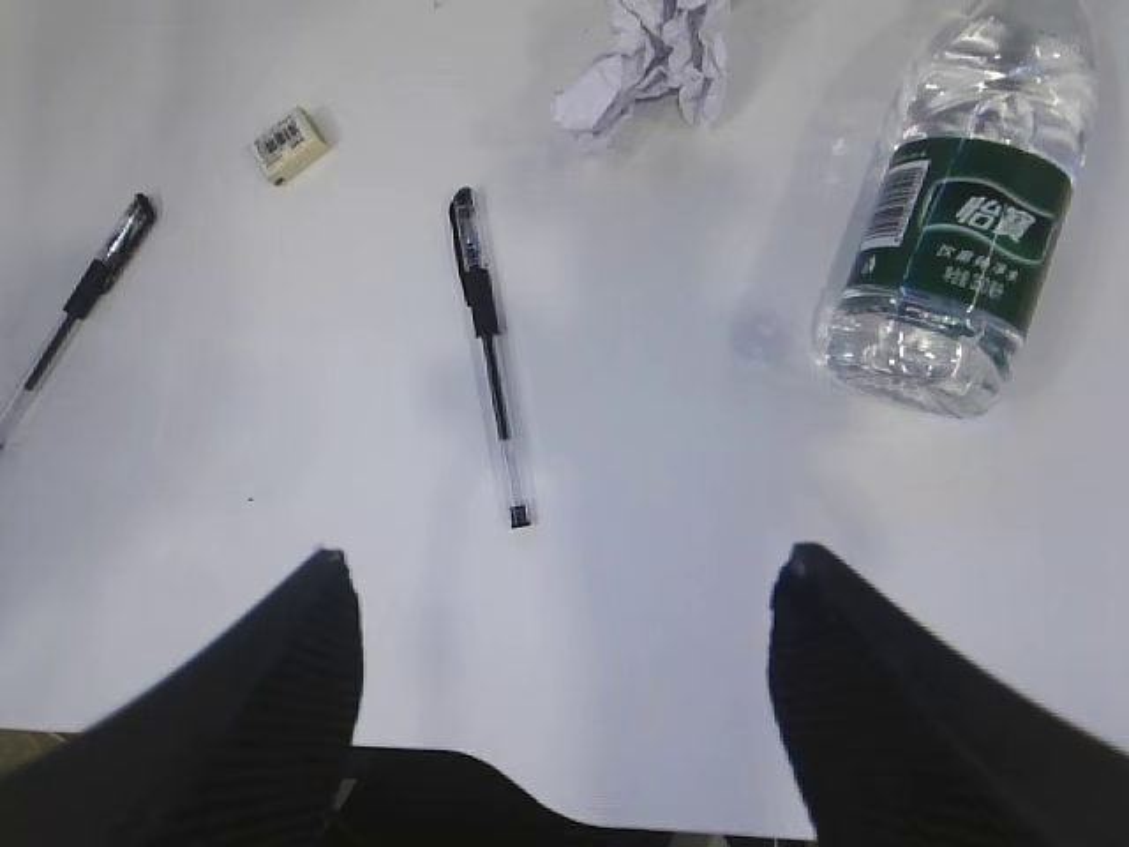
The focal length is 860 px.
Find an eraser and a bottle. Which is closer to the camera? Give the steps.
Eraser: pixel (291, 145), depth ~ 40.6 cm
Bottle: pixel (951, 232), depth ~ 28.0 cm
Compare the depths: 28.0 < 40.6
Answer: bottle
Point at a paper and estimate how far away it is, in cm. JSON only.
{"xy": [653, 60], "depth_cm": 33.8}
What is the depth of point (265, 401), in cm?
40.3
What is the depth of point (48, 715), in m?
0.409
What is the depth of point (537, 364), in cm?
37.2
